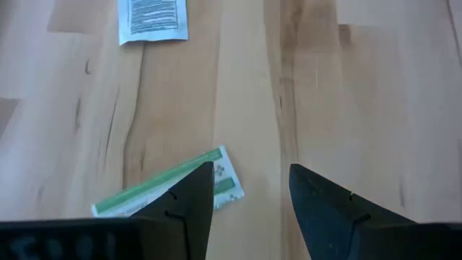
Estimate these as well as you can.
<question>If the gripper swept sideways toward the green-and-white strip, which of its sides, right or left, would the gripper reach last, as seen from the camera?</question>
<answer>left</answer>
<question>If objects were handed over in order from the top of the image to the bottom, which of the green-and-white strip or the small white packet located at (153, 19) would be handed over last?</question>
<answer>the green-and-white strip</answer>
<question>Suppose a fan blew on the green-and-white strip from the side that faces away from the centre of the picture. Which way would it get pushed, left or right?</question>
<answer>right</answer>
